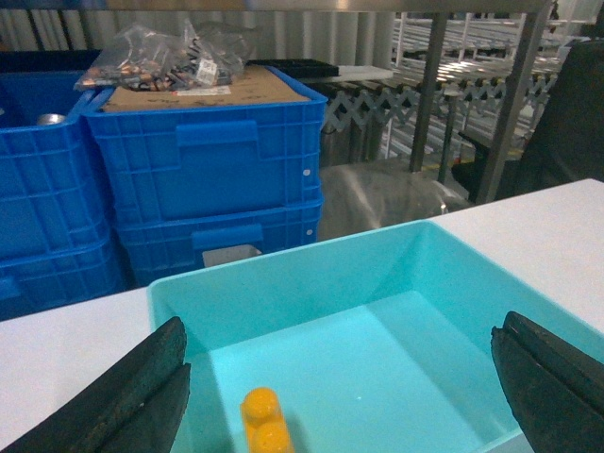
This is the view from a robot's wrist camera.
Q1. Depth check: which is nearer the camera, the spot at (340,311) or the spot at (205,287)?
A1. The spot at (205,287)

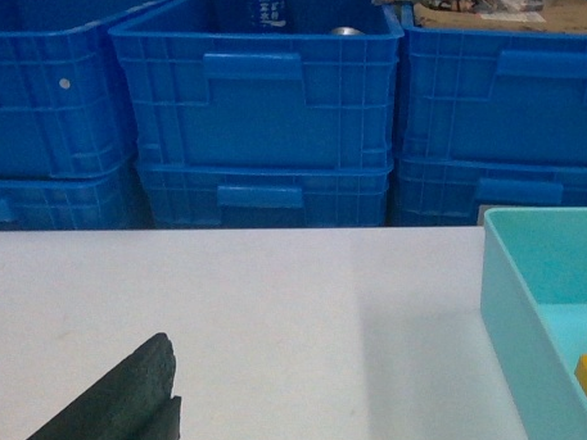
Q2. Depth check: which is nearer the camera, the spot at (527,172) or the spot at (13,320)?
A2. The spot at (13,320)

